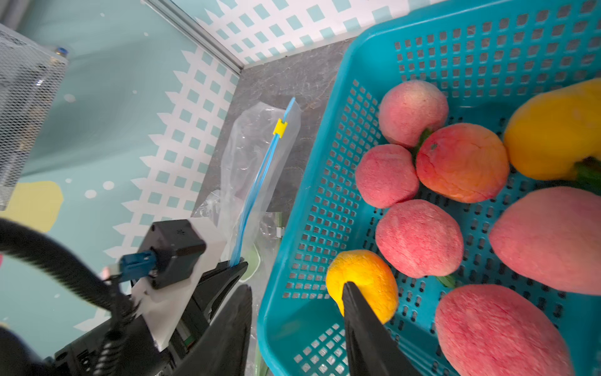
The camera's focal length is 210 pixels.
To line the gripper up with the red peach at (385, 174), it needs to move nine centimetres to the right.
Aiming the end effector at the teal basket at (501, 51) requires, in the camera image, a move up.
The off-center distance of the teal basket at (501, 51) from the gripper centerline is nineteen centimetres to the right.
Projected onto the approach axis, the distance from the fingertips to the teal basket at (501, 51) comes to sixteen centimetres.
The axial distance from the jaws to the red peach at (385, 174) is fourteen centimetres.
